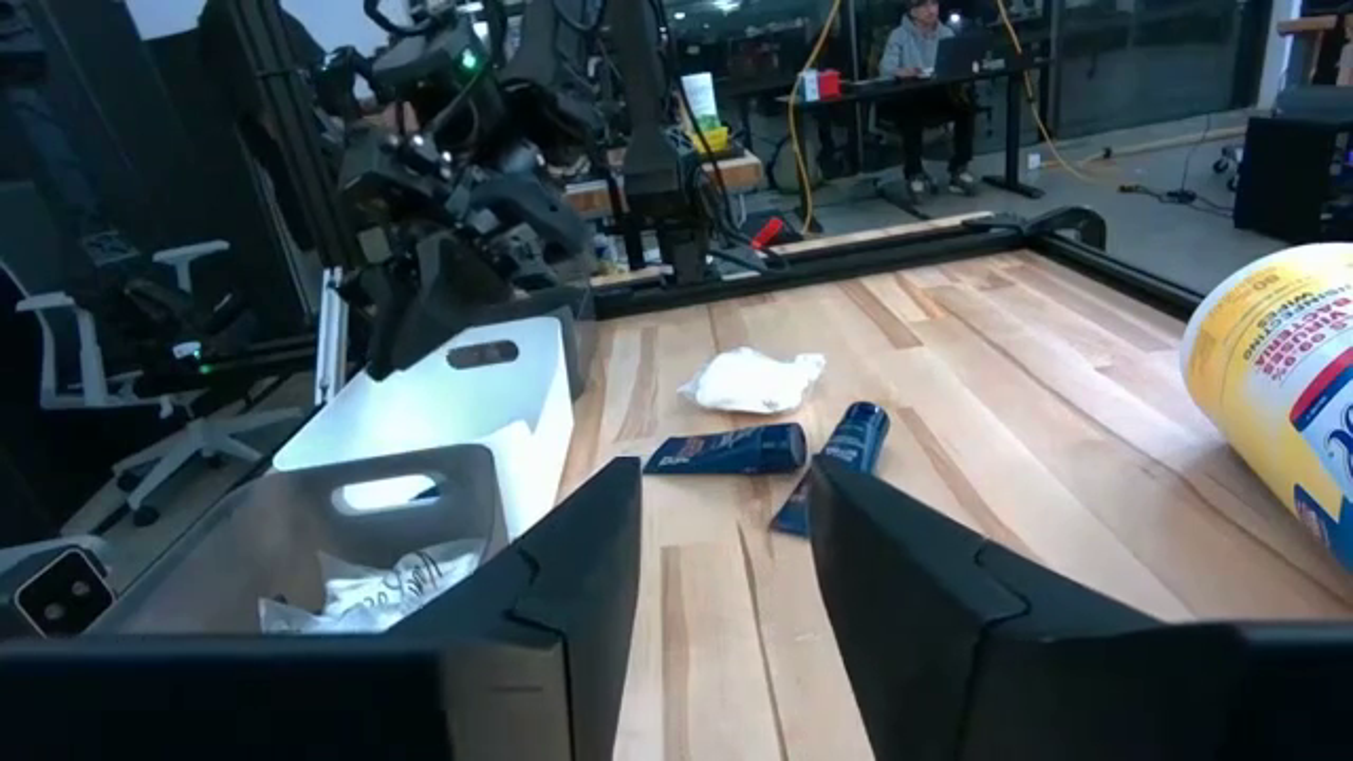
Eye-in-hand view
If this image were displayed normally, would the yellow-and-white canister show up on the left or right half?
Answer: right
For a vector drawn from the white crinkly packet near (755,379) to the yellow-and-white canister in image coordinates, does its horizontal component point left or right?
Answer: right
